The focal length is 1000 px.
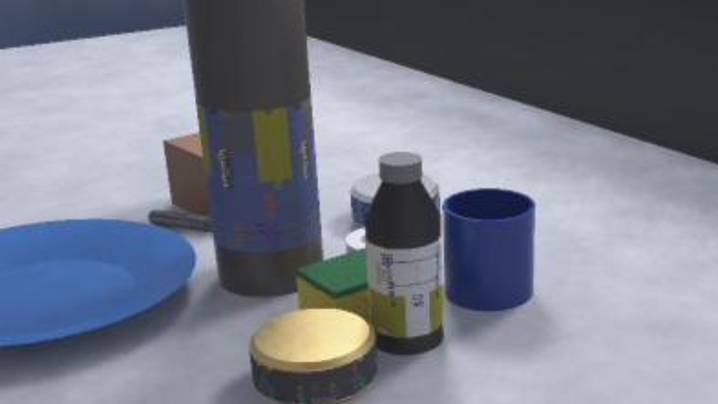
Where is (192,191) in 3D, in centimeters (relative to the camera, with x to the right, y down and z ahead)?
(-15.6, -0.9, 100.0)

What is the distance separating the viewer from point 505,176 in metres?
1.080

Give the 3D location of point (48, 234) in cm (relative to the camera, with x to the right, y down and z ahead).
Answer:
(-27.0, 3.1, 93.9)

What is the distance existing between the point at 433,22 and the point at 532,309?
0.777 meters

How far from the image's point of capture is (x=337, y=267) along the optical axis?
78.8cm

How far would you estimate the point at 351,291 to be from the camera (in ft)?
2.478

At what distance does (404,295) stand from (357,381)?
7.4 cm

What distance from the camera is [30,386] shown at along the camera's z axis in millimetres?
722

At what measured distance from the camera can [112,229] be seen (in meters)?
0.939

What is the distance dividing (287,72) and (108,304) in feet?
0.767

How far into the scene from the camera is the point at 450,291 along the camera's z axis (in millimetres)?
801

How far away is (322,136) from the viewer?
1.241 meters

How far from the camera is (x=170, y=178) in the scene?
103.0cm

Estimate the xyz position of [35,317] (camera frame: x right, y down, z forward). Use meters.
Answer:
(-0.244, 0.090, 0.813)

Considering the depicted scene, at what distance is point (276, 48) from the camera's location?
0.767 metres

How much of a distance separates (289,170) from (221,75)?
88mm
